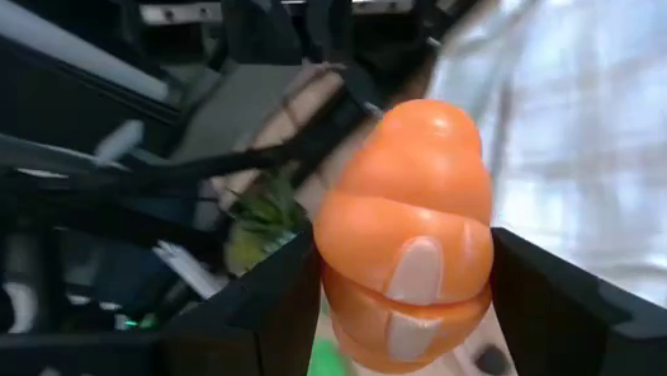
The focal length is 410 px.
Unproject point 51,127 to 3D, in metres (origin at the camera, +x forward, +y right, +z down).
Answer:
(2.710, -1.759, -0.380)

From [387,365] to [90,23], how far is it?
3725mm

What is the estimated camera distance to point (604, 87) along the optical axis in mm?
317

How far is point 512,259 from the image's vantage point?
0.278 ft

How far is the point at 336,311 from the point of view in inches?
3.83

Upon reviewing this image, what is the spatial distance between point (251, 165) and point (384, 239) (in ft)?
1.48

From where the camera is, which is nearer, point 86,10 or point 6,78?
point 6,78

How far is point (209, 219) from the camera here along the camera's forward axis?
616 mm

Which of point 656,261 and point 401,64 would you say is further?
point 401,64

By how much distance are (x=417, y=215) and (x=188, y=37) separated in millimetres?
230

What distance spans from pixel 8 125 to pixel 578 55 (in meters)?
3.09

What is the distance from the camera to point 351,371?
428 mm

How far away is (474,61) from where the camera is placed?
439mm

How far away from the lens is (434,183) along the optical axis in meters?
0.08

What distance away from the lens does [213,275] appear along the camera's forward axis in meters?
0.60

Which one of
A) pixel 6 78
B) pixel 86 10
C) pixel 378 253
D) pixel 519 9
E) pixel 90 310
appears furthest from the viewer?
pixel 86 10

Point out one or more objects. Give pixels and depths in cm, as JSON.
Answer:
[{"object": "orange carrot", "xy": [403, 229], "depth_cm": 8.1}]

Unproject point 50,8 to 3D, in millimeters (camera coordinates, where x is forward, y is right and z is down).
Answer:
(2962, -1950, -1242)
